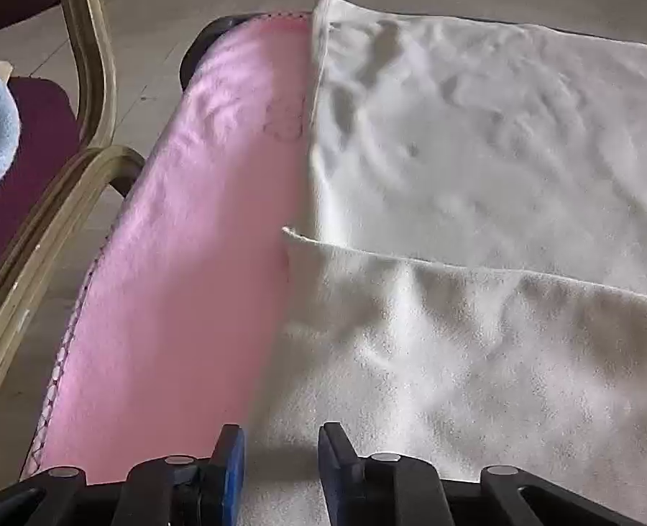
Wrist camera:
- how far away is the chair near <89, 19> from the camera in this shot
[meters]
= 0.329
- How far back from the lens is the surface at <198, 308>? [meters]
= 0.233
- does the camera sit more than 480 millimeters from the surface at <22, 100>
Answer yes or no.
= No
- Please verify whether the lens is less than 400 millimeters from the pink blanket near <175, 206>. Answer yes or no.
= Yes
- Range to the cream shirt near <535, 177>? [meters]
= 0.285
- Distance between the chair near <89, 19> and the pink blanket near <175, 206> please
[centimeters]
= 17.4
